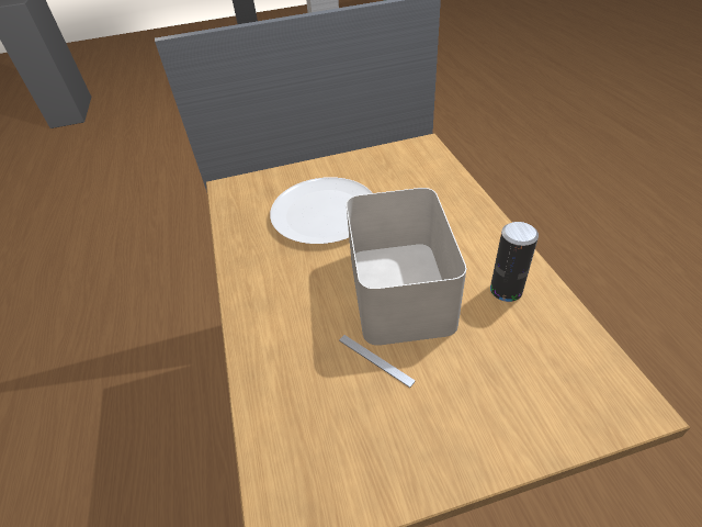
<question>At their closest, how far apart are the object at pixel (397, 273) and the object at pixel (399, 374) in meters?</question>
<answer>0.012</answer>
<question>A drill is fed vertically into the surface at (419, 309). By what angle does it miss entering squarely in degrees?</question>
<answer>90</answer>
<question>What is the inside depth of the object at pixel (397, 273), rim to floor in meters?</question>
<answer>0.129</answer>
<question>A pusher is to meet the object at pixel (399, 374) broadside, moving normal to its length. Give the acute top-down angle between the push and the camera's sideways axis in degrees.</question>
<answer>46</answer>
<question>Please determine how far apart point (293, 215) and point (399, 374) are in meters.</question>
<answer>0.435</answer>
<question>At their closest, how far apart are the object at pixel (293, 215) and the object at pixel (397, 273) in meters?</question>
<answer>0.031</answer>
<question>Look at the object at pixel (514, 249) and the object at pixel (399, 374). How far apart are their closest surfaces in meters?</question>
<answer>0.211</answer>
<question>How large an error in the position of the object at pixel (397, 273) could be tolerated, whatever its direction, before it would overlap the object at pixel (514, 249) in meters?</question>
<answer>0.071</answer>
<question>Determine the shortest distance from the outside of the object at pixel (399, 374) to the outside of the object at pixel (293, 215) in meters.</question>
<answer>0.210</answer>
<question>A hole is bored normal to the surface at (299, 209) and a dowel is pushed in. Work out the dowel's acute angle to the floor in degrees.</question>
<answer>90</answer>
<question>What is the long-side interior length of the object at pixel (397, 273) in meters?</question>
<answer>0.217</answer>
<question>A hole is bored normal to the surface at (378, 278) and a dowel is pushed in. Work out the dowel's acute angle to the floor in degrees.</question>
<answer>90</answer>
